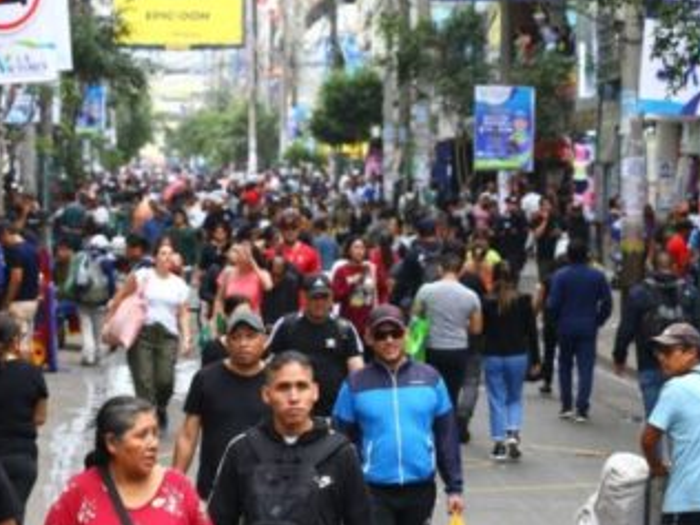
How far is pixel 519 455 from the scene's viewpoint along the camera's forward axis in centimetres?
1859

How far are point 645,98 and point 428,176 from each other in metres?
30.7

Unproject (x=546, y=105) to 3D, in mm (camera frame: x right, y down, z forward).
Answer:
(4295, -3448, 51676)

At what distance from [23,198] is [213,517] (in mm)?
23855

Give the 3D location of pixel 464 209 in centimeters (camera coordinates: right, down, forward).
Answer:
(203, -95, 4199)

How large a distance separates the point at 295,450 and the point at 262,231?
59.0 ft

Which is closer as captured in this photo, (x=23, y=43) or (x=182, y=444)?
(x=182, y=444)

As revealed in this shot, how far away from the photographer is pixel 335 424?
1041cm

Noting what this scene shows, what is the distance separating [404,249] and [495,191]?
1026 inches

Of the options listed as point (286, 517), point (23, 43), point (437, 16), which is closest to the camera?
point (286, 517)

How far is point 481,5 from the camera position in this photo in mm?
69064

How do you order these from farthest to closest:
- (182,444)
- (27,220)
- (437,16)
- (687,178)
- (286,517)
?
(437,16) > (687,178) > (27,220) > (182,444) > (286,517)

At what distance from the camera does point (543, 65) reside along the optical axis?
5104 centimetres

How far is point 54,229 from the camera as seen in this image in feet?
105

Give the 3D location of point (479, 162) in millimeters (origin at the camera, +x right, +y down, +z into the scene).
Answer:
(2405, -1851, 43745)

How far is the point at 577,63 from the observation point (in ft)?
176

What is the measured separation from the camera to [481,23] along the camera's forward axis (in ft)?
183

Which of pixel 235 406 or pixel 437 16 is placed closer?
pixel 235 406

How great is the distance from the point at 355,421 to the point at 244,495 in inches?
86.5

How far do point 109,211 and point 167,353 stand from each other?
24.5 meters

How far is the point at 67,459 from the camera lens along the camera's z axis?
707 inches

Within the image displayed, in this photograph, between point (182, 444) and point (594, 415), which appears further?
point (594, 415)

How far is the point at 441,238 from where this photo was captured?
25166mm
